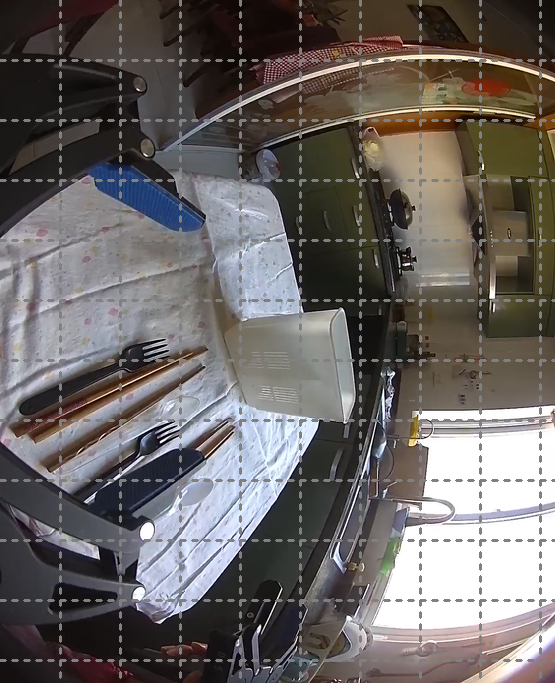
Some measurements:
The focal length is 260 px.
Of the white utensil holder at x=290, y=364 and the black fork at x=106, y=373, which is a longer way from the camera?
The white utensil holder.
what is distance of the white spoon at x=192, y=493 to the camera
29.1 cm.
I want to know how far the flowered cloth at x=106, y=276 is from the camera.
21.4 cm.
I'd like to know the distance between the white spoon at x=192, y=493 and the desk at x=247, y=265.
35.5 cm.
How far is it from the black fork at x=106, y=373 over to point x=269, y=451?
34.0 cm.
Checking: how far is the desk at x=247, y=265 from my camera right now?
41.9 cm.
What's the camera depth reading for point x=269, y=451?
46.1 cm.
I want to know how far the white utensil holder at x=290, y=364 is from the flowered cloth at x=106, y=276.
23.5 cm.
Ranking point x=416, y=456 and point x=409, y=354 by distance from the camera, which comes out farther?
Point x=409, y=354.
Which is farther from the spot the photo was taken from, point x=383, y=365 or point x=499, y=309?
Point x=499, y=309.
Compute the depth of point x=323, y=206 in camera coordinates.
168.7 cm.
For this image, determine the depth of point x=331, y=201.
164.2 cm.
